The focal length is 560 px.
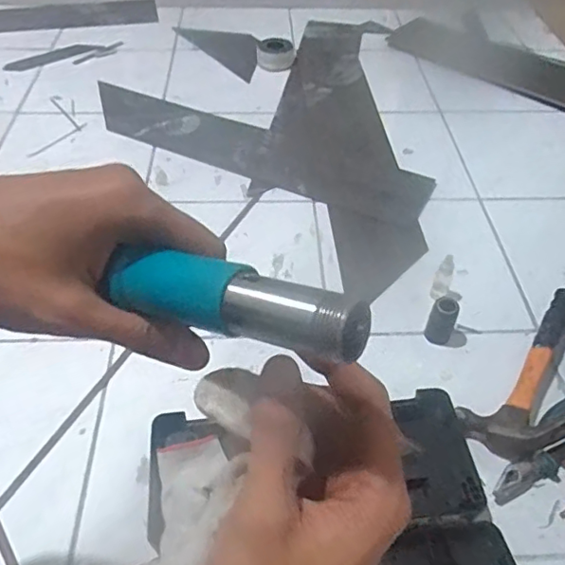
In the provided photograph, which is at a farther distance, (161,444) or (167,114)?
(167,114)

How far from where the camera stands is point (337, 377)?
0.26m

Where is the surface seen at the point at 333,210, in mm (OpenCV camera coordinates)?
(87, -123, 956)

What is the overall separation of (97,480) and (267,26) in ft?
4.16

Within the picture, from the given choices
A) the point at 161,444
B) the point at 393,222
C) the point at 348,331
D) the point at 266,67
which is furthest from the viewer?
the point at 266,67

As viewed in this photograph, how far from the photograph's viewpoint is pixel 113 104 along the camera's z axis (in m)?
1.21

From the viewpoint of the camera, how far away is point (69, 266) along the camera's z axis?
23.4 centimetres

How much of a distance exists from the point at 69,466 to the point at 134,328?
1.594ft

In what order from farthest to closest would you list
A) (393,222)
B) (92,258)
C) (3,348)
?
1. (393,222)
2. (3,348)
3. (92,258)

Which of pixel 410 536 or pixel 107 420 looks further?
pixel 107 420

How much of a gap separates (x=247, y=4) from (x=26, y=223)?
156.1 centimetres

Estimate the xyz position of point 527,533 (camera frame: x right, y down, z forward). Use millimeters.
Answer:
(270, 276, 611)

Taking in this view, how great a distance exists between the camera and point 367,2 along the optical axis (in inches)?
63.72

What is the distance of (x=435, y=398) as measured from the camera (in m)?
0.69

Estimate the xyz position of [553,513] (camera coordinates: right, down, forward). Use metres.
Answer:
(0.304, 0.260, 0.625)

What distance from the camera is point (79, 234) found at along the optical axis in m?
0.23

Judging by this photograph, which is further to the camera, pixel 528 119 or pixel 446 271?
pixel 528 119

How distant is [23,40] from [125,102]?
18.68 inches

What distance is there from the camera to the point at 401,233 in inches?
36.52

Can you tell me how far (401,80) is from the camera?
131.3cm

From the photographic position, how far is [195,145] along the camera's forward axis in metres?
1.09

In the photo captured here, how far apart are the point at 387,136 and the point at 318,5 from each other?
0.72 m

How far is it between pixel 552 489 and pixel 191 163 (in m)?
0.79
